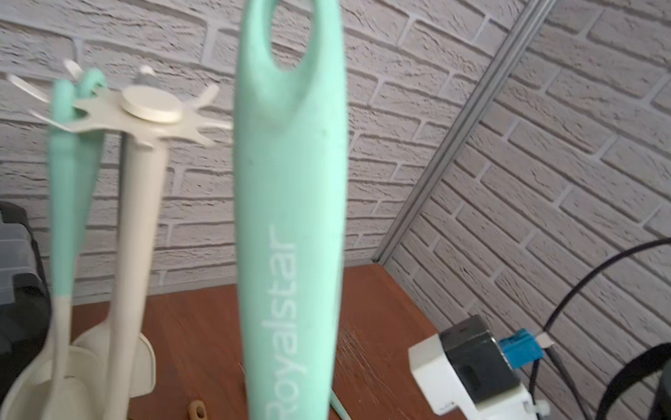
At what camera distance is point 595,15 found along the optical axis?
0.685m

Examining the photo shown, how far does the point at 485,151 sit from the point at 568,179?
0.515ft

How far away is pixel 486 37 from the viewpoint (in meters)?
0.723

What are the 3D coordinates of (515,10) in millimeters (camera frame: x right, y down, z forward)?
(310, -325, 724)

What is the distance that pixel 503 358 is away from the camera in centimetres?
19.5

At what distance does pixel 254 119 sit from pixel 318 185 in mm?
12

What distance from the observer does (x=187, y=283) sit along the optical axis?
615mm

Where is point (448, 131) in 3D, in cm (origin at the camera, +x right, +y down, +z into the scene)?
(23.4, -15.1, 83.0)

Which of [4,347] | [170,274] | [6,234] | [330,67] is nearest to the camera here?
[330,67]

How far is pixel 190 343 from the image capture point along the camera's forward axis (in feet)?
1.706

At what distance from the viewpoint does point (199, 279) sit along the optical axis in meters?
0.637

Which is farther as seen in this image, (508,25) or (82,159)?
(508,25)

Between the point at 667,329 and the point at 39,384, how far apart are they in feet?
2.685

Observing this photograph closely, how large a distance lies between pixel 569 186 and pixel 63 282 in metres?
0.768

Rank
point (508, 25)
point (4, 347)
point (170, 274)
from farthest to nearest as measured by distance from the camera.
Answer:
point (508, 25)
point (170, 274)
point (4, 347)

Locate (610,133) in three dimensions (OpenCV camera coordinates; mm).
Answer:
(441, -112, 666)

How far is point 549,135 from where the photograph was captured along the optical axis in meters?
0.725

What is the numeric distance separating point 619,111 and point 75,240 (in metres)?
0.776

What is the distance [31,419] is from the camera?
233mm

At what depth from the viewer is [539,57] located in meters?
0.738

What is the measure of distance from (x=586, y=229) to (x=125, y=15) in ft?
2.471

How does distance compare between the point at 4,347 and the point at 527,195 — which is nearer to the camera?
the point at 4,347
